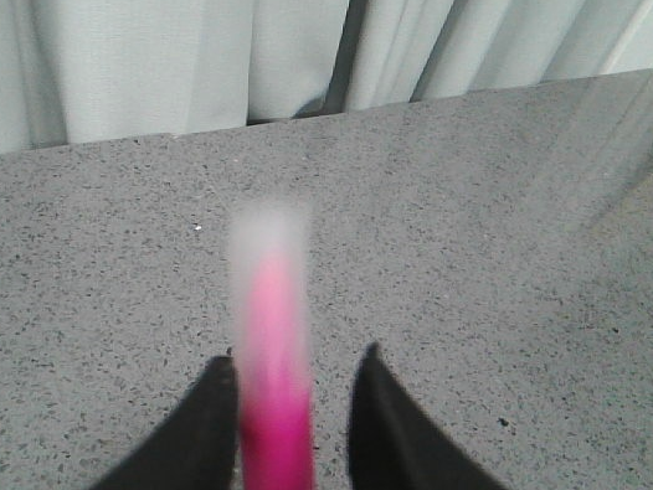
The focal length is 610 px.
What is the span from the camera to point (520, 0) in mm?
578

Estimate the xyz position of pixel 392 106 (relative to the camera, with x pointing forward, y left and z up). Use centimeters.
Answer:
(50.9, -5.5, 11.6)

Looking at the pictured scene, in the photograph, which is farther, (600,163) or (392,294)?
(600,163)

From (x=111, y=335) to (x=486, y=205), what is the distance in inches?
10.87

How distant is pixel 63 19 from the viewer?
310 mm

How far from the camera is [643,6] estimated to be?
69.8 centimetres

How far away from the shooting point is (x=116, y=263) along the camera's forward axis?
304 mm

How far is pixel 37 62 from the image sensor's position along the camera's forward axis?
0.325 metres

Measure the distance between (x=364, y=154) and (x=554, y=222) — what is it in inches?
5.70

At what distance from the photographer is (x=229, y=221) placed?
0.350m

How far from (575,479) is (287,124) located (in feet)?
0.931

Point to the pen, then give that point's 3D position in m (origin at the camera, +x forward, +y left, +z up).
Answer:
(274,390), at (0.111, 0.009, -0.026)

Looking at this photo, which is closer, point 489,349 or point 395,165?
point 489,349

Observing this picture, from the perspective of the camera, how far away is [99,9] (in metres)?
0.310

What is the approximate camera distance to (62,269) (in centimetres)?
29.2

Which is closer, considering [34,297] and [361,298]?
[34,297]

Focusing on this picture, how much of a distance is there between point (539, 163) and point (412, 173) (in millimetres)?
130

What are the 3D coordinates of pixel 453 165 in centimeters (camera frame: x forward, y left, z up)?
(46.7, -9.6, 6.0)
